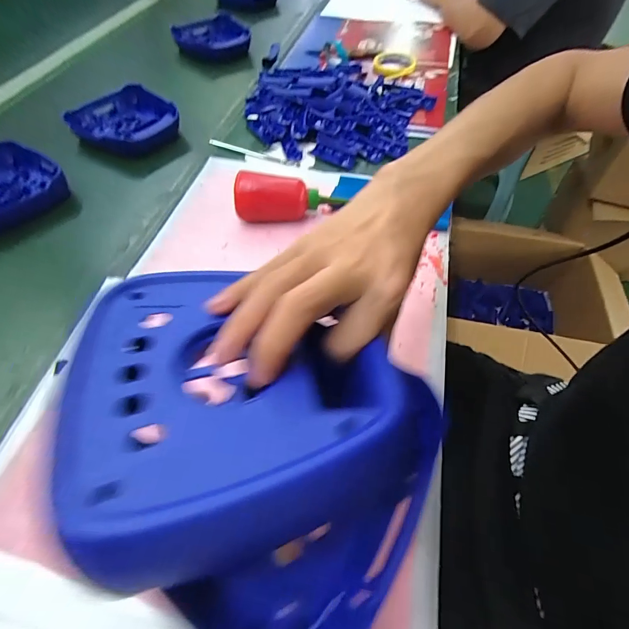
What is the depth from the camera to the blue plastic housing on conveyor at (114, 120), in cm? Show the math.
Edge pixels: (82, 142), (172, 102)
Actual size parallel to the image plane ≈ 18.2 cm
Size in pixels = √((172 - 82)² + (142 - 102)²) = 98 px
Focal length ≈ 360 px
Depth = focal length · actual size / size in pixels = 360 · 18.2 / 98 = 66.9 cm
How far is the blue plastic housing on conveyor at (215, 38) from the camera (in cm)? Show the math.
Edge pixels: (179, 49), (250, 31)
Actual size parallel to the image plane ≈ 17.8 cm
Size in pixels = √((250 - 179)² + (49 - 31)²) = 73 px
Depth = focal length · actual size / size in pixels = 360 · 17.8 / 73 = 87.8 cm
